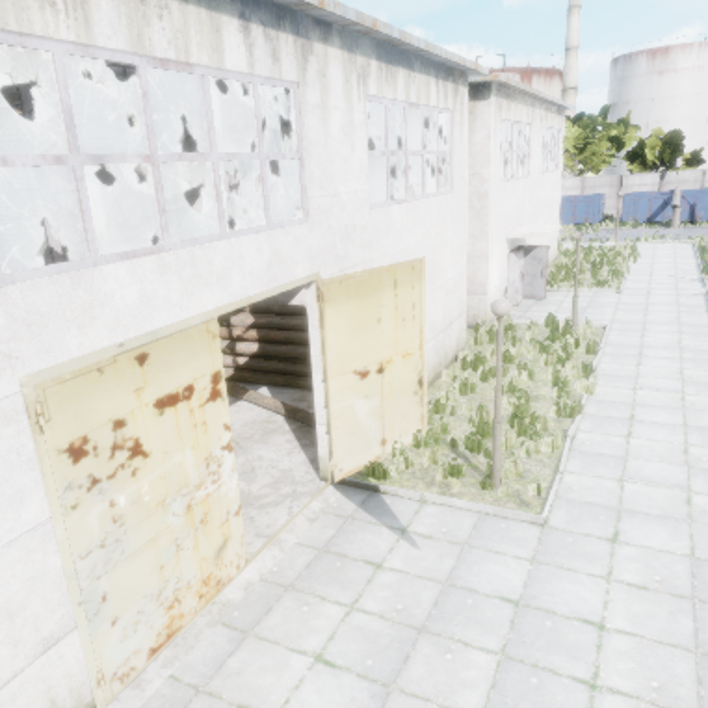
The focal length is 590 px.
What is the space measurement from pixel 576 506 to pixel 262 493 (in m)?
5.48

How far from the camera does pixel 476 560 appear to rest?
899cm

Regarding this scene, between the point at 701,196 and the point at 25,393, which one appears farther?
the point at 701,196

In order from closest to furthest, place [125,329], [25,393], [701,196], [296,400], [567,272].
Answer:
[25,393]
[125,329]
[296,400]
[567,272]
[701,196]

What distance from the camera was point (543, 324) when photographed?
858 inches

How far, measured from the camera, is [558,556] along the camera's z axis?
29.6 feet

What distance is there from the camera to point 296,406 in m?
15.1

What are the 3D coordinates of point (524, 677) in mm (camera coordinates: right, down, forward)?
(1928, 3712, 6895)

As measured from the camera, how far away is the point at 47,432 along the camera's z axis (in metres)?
5.48

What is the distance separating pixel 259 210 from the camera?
2087 cm

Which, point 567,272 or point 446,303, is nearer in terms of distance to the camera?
point 446,303

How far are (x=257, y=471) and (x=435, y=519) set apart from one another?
147 inches

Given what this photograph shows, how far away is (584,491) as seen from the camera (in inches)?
425

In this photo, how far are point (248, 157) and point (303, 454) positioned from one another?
6.40 meters

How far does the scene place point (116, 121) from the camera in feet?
73.0

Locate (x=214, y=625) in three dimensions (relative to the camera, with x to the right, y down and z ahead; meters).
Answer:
(-1.89, 3.65, 7.75)

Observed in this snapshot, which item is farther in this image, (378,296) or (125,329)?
(378,296)

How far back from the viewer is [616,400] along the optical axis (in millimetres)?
14774

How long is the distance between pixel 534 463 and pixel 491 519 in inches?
89.6

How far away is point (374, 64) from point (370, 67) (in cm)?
20

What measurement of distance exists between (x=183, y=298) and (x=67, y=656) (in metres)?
4.15

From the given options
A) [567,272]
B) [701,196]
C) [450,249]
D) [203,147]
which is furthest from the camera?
[701,196]

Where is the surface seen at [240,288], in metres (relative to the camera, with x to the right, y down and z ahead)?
(-1.61, -0.90, 8.20)
